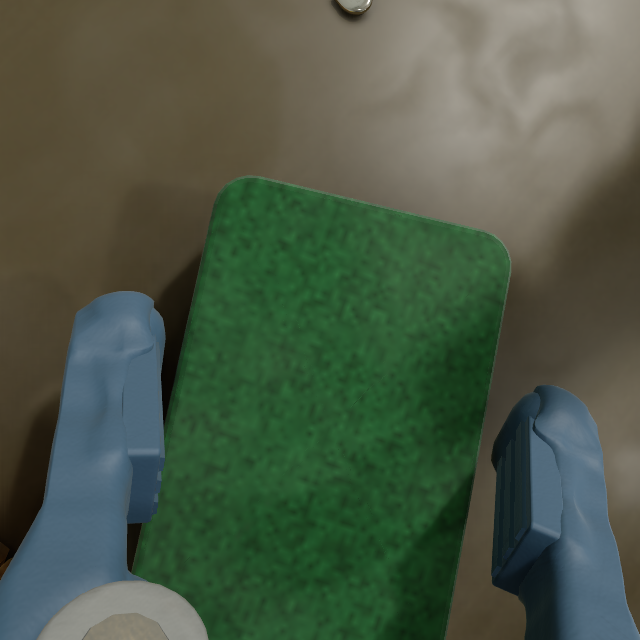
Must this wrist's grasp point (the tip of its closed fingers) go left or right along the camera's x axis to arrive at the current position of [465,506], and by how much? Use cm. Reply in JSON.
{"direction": "right", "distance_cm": 2.6}

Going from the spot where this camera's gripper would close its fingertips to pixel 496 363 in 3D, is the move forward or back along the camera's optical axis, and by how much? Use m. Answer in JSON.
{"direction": "forward", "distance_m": 0.032}

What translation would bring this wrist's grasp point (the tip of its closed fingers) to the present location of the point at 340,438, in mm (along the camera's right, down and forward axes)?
(0, 11, -6)

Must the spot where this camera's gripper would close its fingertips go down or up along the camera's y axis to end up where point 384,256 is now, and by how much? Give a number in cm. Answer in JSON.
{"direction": "up", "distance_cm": 2.6}

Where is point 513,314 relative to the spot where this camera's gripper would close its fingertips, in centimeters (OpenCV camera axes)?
(4.9, -1.4, 3.4)

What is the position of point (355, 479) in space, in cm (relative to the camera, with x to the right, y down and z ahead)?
(0.7, 3.2, 11.6)

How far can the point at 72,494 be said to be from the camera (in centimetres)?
7.5

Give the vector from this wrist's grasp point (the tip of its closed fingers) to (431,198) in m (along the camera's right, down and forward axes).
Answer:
(0.026, -0.046, 0.033)

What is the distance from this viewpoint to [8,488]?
13.7 centimetres

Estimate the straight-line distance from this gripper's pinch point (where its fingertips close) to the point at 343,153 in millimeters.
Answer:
65

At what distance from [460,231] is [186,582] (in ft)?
0.294

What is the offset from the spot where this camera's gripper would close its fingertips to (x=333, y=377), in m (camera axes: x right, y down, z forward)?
(-0.001, -0.001, -0.006)

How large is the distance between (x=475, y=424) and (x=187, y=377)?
6.0 centimetres

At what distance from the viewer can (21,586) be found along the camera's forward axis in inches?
2.48

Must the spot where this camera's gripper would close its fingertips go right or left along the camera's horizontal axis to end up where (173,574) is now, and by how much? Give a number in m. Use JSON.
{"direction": "left", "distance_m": 0.032}

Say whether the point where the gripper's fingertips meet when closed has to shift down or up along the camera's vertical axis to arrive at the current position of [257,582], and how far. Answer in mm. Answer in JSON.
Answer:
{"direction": "down", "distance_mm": 39}

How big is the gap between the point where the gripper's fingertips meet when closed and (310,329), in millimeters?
14

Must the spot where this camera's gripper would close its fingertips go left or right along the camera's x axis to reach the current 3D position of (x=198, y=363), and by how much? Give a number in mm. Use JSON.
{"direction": "left", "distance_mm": 28}

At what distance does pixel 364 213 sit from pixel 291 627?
0.084 m

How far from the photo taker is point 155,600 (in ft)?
0.208
